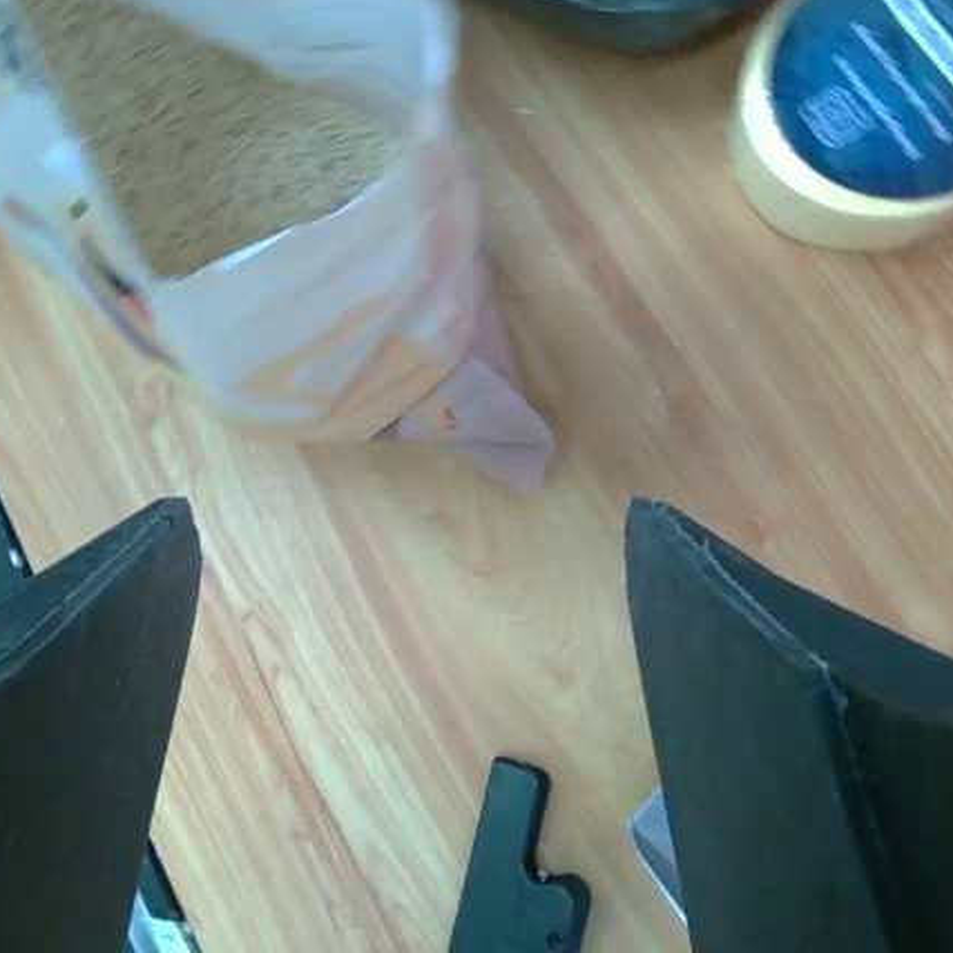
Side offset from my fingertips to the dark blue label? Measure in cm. 18.5 right
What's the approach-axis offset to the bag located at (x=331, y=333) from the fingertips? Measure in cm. 9.8
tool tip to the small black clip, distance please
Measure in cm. 24.6
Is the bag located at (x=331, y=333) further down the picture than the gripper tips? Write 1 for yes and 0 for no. 0
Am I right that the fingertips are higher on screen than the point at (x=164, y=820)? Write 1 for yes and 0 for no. 1
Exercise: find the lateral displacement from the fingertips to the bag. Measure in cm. 1.5 left
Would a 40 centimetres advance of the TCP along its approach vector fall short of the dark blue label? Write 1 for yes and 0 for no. 0
